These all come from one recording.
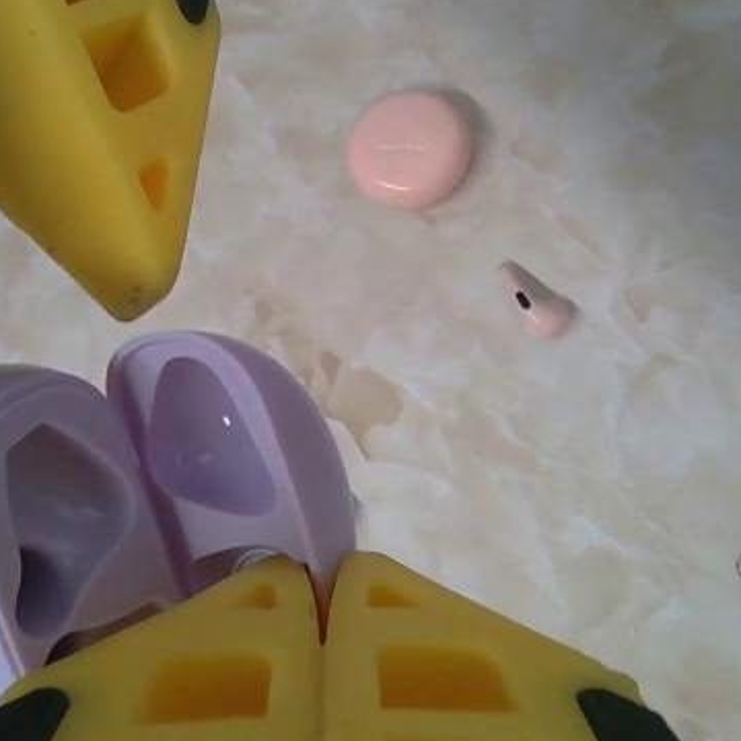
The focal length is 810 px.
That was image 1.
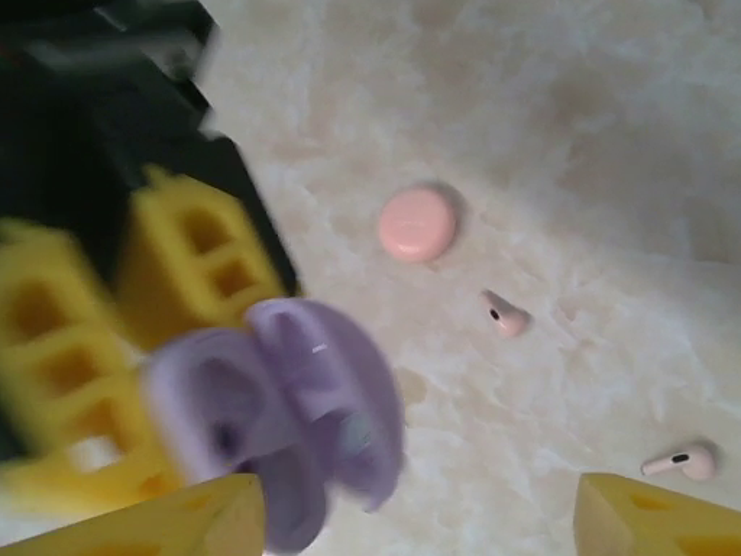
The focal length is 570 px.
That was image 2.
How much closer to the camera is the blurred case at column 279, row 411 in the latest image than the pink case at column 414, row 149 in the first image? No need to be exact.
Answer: 20 cm.
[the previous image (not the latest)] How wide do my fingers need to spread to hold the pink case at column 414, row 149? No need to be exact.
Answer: ~5 cm.
